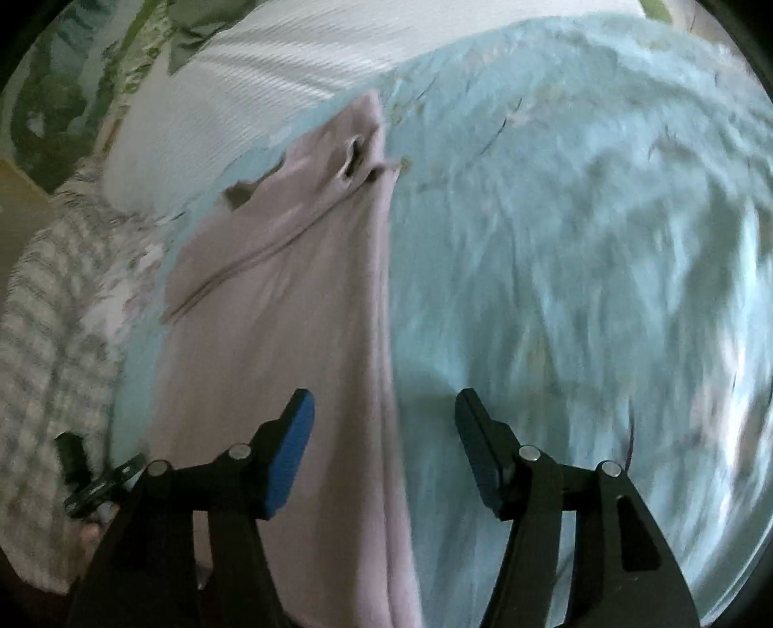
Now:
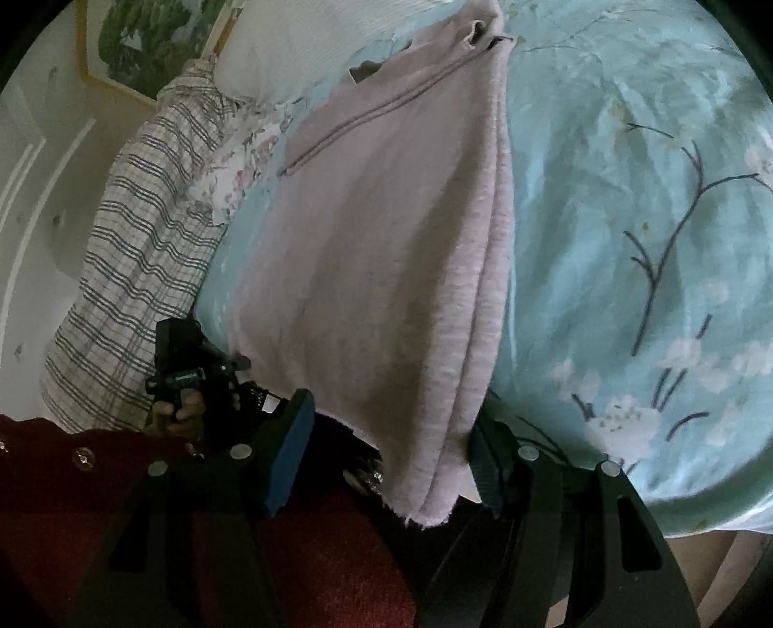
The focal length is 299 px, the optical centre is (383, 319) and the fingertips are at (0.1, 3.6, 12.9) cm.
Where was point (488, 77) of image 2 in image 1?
[367, 233]
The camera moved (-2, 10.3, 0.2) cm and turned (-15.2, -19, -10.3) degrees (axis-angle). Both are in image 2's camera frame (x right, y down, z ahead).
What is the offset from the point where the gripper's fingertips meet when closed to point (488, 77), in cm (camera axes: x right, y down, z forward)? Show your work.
Same point in image 1: (367, 233)
Lens distortion: too large to triangulate
Depth ≈ 16.9 cm
Right of the camera ≈ 8.5 cm
Down from the camera ≈ -19.5 cm
From the fingertips = (right, down, depth) - fingertips = (8.5, -19.5, 16.9) - (0.1, 3.6, 12.9) = (8.4, -23.1, 4.0) cm
Is that point where the fingertips would close? no
